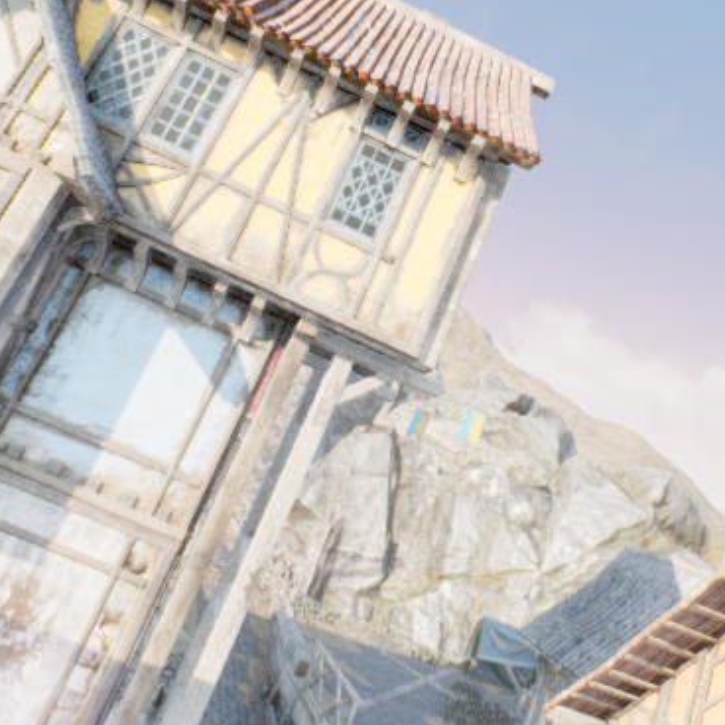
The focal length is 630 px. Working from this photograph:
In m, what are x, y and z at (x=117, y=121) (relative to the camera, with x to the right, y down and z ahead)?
(-2.98, -2.96, 7.39)

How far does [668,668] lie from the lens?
9810 mm

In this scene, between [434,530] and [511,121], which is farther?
[434,530]

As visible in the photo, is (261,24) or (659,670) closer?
(261,24)

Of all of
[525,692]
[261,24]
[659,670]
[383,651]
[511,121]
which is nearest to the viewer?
[261,24]

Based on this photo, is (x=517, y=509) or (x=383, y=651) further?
(x=517, y=509)

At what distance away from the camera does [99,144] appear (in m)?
6.79

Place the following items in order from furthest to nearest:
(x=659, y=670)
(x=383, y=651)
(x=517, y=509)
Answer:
(x=517, y=509) → (x=383, y=651) → (x=659, y=670)

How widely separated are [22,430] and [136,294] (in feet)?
6.54

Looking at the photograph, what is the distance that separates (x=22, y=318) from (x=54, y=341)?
0.52m

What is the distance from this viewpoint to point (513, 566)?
37.7m

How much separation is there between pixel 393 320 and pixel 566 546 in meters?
33.5

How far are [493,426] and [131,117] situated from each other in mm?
42349

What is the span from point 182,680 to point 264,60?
29.3 ft

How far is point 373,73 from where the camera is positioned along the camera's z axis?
774 centimetres

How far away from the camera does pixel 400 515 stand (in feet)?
144

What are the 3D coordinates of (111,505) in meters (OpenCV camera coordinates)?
(-2.88, 1.58, 7.61)

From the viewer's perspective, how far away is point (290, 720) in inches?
655

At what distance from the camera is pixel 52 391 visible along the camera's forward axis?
7625mm

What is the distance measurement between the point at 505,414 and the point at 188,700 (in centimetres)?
4336

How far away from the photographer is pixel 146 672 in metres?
7.43

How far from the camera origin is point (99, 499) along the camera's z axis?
7593mm

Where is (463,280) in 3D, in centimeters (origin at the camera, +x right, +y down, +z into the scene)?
(133, -110, 809)
